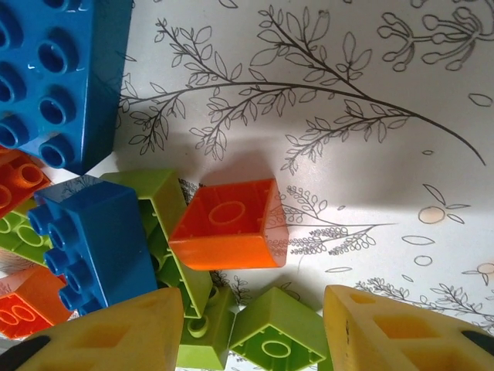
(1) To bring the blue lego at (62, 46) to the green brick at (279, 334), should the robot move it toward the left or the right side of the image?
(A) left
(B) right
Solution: (B)
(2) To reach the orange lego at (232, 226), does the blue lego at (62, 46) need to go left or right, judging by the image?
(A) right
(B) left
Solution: (A)
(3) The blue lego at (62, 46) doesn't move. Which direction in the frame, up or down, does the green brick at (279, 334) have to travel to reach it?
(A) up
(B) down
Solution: (A)
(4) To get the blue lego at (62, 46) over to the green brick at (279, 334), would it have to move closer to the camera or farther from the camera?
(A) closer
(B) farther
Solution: (B)
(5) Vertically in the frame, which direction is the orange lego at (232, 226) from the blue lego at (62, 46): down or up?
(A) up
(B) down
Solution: (B)
